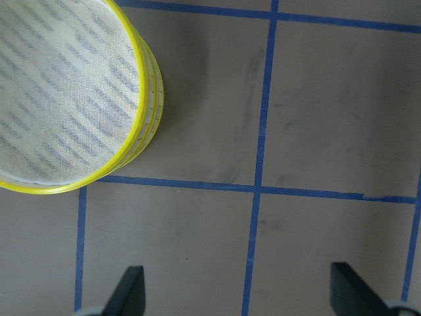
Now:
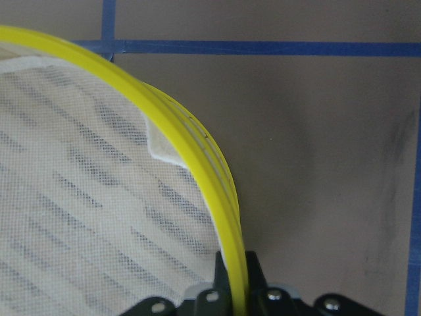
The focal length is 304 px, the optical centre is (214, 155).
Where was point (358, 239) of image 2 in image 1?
[232, 120]
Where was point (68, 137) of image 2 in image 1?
[77, 35]
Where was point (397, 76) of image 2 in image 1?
[255, 29]
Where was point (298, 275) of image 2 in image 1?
[198, 139]
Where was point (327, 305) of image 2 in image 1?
on the gripper
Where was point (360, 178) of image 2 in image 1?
[233, 85]
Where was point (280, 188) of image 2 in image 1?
[190, 89]
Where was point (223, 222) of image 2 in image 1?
[140, 58]
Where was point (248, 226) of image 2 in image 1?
[171, 109]
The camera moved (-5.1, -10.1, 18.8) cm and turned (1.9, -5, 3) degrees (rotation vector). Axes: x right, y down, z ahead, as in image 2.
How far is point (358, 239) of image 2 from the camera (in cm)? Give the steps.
Match in image 1: (232, 120)
Lens distortion: small
Corrected for the turn = (232, 120) rotated by (-1.9, 5, -3) degrees = (257, 128)
Parallax in y = 128 - 239 = -111 px
Pixels from centre = 128 - 155 = -27 px
Depth = (focal length × move down - pixels from centre × move ahead) / parallax = (304 × (-10.1) - (-27) × 18.8) / (-111) = (-3070.4 - (-507.6)) / (-111) = -2562.8 / (-111) = 23.1 cm
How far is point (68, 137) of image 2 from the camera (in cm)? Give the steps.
Match in image 1: (77, 35)
Lens distortion: small
Corrected for the turn = (77, 35) rotated by (-1.9, 5, -3) degrees = (104, 57)
Parallax in y = 57 - 137 = -80 px
Pixels from centre = 57 - 155 = -98 px
Depth = (focal length × move down - pixels from centre × move ahead) / parallax = (304 × (-10.1) - (-98) × 18.8) / (-80) = (-3070.4 - (-1842.4)) / (-80) = -1228 / (-80) = 15.3 cm
